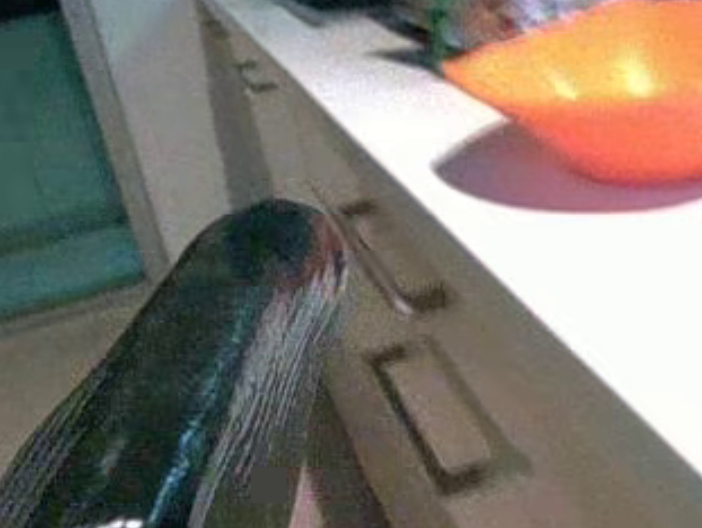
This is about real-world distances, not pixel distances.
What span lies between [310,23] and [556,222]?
659mm

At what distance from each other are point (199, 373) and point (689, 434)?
0.663 feet

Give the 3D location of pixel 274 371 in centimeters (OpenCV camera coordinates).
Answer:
(-0.6, 0.9, 8.0)

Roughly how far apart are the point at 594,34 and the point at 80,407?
18.33 inches

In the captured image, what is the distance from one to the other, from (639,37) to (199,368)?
1.528 ft

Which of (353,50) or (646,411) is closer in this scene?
(646,411)

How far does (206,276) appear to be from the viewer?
8.2 centimetres

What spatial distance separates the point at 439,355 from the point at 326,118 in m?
0.199

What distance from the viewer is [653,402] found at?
0.258 meters

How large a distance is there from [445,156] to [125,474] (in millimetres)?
449

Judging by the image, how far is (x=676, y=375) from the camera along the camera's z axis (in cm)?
26.6

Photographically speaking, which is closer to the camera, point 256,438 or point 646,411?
point 256,438

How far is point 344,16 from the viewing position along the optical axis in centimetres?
99.1

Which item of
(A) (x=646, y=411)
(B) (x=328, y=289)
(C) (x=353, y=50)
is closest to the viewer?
(B) (x=328, y=289)

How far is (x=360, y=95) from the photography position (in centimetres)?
66.4

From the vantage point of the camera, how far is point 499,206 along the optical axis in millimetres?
422

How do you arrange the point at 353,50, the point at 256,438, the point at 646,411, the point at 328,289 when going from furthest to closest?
the point at 353,50
the point at 646,411
the point at 328,289
the point at 256,438

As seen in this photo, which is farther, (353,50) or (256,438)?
(353,50)

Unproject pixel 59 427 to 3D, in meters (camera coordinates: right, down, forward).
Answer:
(-0.020, 0.011, 0.070)

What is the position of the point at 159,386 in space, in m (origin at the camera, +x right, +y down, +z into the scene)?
(-0.014, 0.009, 0.070)

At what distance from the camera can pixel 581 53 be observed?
482 millimetres

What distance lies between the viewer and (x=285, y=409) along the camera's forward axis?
3.32 inches

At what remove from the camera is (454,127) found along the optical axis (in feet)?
1.796
